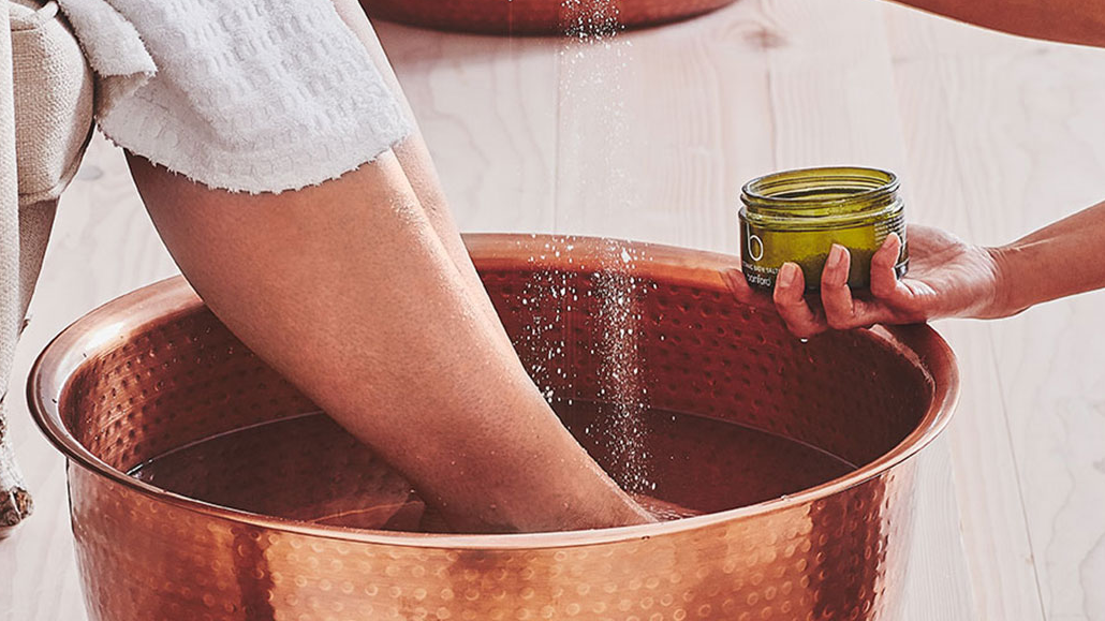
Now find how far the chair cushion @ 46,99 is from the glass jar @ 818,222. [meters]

0.40m or so.

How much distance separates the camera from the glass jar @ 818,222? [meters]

The glass jar @ 818,222 sits about 1.60m away.

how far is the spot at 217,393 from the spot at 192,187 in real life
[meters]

I'd say 0.25m.

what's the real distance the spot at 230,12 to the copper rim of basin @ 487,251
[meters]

Around 0.31m.

